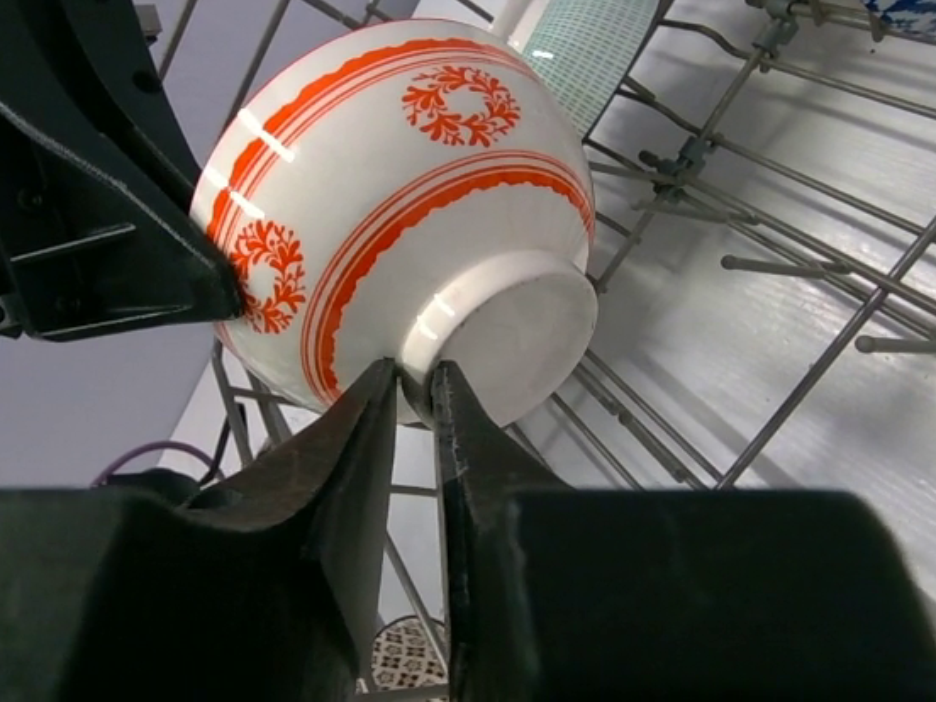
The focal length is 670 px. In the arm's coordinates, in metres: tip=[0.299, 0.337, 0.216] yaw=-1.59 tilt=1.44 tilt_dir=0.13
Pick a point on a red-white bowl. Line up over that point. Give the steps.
Red-white bowl: pixel (390, 211)
Going straight down, the gripper lands at: (508, 404)
Error right in the picture ≈ 0.020 m, after correcting for the viewing angle (in raw pixels, the point is left of the landing spot)
Error up in the picture ≈ 0.023 m
Picture right, in the arm's axes = (cos(yaw), sin(yaw)) = (cos(-1.59), sin(-1.59)) = (-0.019, -1.000)
Picture up, in the arm's axes = (-sin(yaw), cos(yaw)) = (1.000, -0.019)
Move = error right × picture right + error up × picture up = 0.020 × (-0.019, -1.000) + 0.023 × (1.000, -0.019) = (0.023, -0.020) m
New position = tip + move = (0.299, 0.337) + (0.023, -0.020) = (0.322, 0.317) m
Distance to move = √(0.023² + (-0.020)²) = 0.030 m
Already lined up (within 0.02 m)? 0.030 ≥ 0.02, so no
